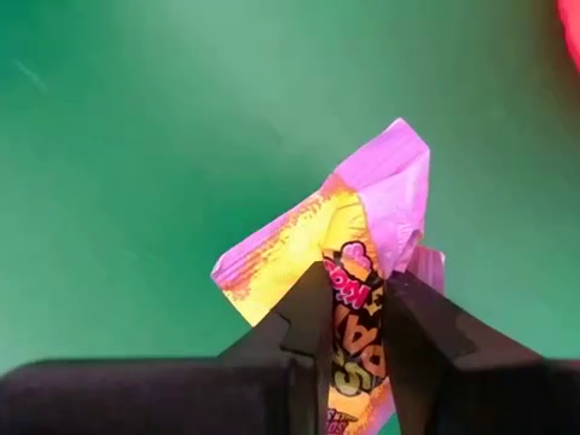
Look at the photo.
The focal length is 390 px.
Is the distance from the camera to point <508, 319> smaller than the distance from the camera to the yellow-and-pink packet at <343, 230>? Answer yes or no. no
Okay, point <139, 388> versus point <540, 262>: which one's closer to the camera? point <139, 388>
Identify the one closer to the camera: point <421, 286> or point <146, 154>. point <421, 286>
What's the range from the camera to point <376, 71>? 5.8 inches
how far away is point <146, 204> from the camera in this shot 5.8 inches
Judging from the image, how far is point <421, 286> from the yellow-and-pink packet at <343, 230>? 0.8 inches
